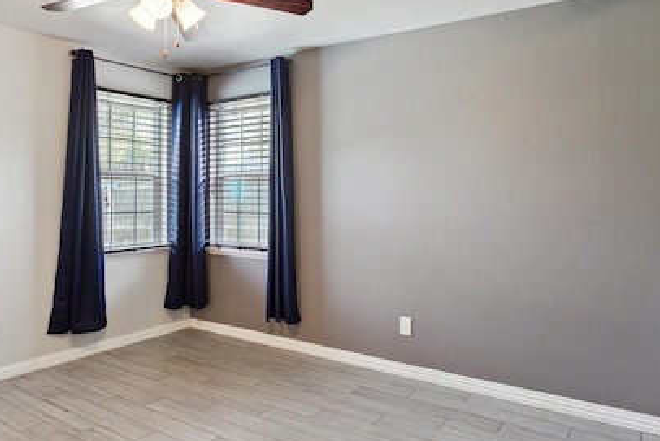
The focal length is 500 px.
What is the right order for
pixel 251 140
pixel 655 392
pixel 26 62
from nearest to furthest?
pixel 655 392 → pixel 26 62 → pixel 251 140

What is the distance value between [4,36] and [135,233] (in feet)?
6.09

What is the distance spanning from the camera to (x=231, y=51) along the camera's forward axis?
407 cm

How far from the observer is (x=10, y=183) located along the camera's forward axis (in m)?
3.49

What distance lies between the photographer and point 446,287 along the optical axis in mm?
3545

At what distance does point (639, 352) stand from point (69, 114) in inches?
165

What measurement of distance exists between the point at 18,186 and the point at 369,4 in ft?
9.25

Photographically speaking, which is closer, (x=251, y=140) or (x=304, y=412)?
(x=304, y=412)

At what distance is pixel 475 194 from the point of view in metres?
3.41

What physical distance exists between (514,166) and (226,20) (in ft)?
7.06

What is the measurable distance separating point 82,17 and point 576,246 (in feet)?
11.5

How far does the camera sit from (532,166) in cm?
321

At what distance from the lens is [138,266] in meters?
4.43

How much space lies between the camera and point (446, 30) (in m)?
3.45

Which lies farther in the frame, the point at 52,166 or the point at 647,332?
the point at 52,166

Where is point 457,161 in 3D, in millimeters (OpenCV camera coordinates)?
(869, -408, 3458)

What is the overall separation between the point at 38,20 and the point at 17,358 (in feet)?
7.98

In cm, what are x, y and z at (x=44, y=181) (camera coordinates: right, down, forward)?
(-220, -30, 369)

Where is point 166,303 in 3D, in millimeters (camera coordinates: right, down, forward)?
(-1558, 781, 4663)

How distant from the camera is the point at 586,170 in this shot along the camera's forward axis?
9.98 ft

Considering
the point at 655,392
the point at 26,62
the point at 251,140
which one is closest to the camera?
the point at 655,392

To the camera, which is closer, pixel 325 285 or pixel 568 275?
pixel 568 275

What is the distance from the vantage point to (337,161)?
3971 millimetres
